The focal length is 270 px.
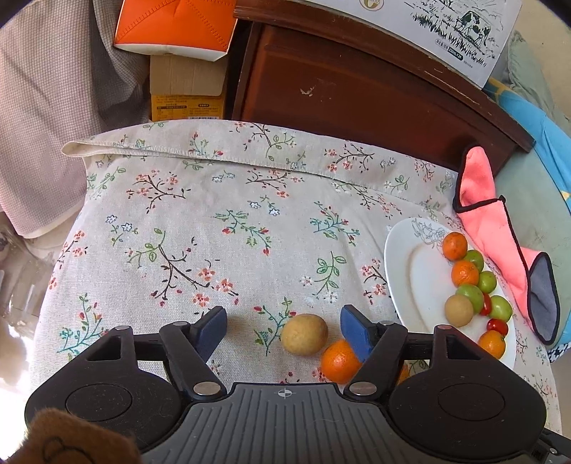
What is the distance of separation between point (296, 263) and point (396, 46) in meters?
0.241

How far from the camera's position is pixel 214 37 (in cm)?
25.6

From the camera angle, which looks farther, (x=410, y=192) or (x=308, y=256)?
(x=410, y=192)

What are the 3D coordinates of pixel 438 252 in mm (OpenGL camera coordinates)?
(172, -6, -266)

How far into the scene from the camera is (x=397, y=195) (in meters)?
0.325

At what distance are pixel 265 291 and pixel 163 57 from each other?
37.1 centimetres

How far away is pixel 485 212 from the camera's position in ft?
1.059

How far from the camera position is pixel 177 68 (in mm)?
309

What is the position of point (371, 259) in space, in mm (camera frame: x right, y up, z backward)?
(76, -11, -230)

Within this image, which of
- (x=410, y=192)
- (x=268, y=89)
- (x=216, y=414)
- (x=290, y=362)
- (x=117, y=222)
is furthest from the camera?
(x=410, y=192)

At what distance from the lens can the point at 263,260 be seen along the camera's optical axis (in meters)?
0.202

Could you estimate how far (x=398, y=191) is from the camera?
32.2cm

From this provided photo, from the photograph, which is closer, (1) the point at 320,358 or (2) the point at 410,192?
(1) the point at 320,358

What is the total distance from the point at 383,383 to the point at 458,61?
41.3 cm

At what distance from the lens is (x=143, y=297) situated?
0.516ft

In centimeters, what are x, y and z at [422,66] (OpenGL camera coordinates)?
(14.8, 19.7, -21.3)

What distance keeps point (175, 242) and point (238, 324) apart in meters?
0.079

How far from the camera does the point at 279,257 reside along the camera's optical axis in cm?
20.7

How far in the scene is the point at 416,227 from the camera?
0.265 meters

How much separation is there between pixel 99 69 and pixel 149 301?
0.344 meters

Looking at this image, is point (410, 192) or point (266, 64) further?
point (410, 192)

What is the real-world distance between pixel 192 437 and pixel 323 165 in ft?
0.930

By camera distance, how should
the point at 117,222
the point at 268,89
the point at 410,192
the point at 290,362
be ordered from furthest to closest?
the point at 410,192 → the point at 268,89 → the point at 117,222 → the point at 290,362
